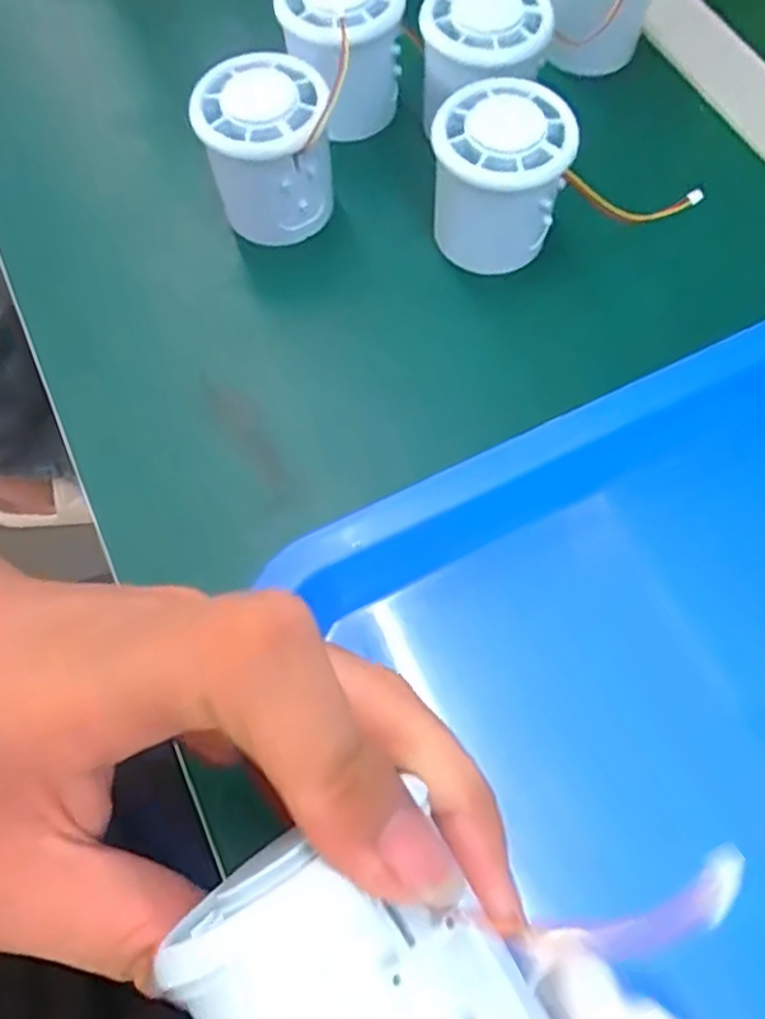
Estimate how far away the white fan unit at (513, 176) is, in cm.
31.3
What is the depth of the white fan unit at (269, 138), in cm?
31.9
